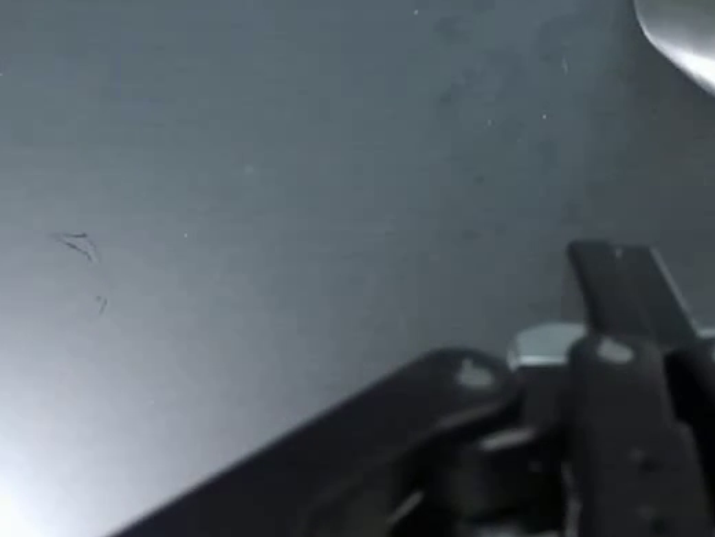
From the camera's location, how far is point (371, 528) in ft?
0.344

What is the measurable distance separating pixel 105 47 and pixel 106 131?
0.152 feet

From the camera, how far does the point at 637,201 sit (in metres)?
0.543

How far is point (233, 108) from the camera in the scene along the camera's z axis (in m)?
0.548

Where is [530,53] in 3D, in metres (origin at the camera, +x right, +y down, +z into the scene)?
(0.091, -0.113, 0.519)

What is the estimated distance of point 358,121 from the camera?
21.38 inches

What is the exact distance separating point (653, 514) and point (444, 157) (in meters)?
0.463

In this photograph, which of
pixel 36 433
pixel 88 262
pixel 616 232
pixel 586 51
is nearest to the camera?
pixel 586 51

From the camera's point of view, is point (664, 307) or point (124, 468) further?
point (124, 468)

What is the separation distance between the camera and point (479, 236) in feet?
1.837

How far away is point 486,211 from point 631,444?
0.458 metres

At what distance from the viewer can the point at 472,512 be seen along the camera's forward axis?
0.409 ft

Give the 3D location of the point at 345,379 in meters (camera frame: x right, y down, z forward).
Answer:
(-0.006, 0.065, 0.604)

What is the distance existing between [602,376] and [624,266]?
0.040 metres

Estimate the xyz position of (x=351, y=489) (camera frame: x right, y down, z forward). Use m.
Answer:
(0.000, 0.022, 0.101)

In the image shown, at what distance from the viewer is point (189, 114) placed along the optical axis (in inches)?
21.74

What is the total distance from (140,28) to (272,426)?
24.5 centimetres

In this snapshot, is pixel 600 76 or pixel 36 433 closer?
pixel 600 76

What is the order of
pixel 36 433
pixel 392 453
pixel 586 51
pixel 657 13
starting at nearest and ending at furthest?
pixel 392 453 → pixel 657 13 → pixel 586 51 → pixel 36 433

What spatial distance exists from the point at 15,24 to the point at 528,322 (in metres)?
0.324

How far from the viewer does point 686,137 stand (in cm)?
52.6

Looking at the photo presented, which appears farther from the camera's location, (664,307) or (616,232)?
(616,232)

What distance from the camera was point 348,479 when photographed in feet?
0.336
